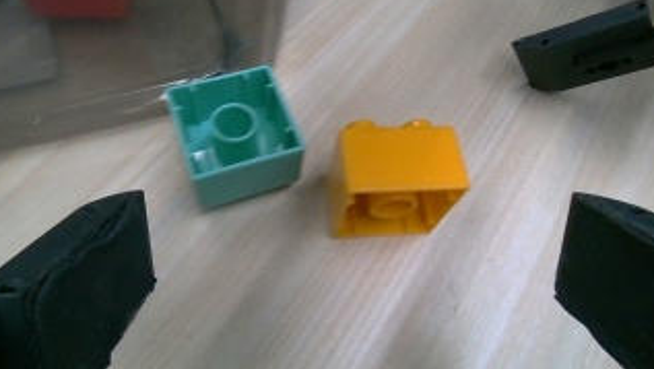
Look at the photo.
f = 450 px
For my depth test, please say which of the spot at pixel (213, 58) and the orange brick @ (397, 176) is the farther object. My answer is the spot at pixel (213, 58).
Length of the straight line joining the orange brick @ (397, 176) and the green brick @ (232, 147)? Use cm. About 4.7 centimetres.
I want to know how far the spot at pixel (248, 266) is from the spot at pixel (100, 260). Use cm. It comes to 6.1 centimetres.
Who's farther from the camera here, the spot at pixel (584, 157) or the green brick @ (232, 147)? The more distant is the spot at pixel (584, 157).
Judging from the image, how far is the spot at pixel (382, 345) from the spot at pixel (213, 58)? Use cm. Approximately 11.2 centimetres.
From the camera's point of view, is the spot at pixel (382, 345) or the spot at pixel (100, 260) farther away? My answer is the spot at pixel (382, 345).
